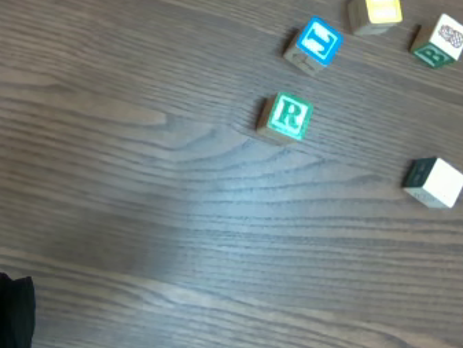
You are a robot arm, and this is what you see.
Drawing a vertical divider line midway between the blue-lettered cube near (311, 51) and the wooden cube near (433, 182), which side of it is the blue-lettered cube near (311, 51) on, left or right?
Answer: Left.
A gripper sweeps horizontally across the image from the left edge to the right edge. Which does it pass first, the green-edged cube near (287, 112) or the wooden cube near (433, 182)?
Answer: The green-edged cube.
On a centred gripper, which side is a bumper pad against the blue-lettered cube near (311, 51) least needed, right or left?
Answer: Left.
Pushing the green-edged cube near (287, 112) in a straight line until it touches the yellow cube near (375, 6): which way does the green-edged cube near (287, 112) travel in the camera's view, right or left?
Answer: Right.
